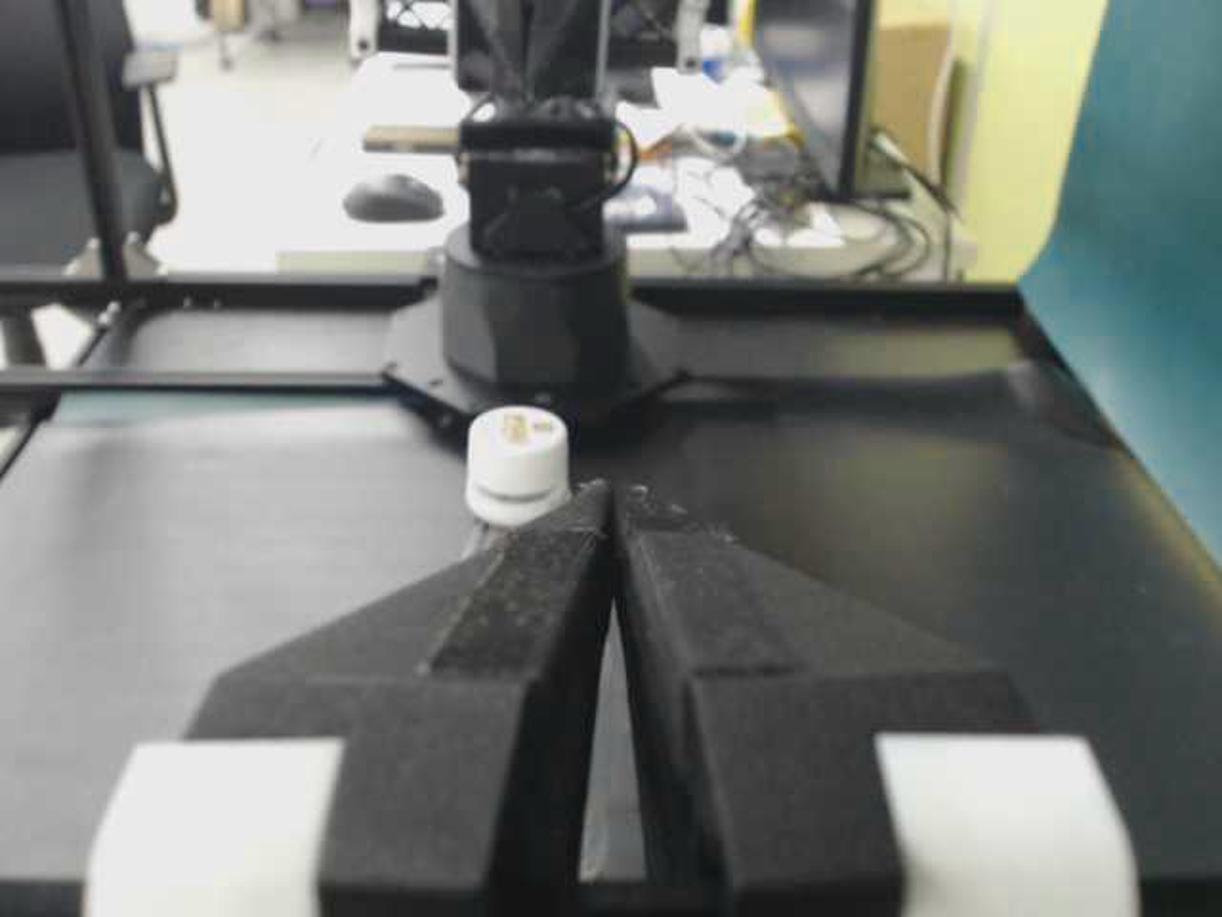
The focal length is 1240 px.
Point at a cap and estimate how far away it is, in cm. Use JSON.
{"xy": [518, 465], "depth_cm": 38.1}
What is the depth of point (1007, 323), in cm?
97.4
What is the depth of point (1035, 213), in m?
2.173
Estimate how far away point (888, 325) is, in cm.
96.9
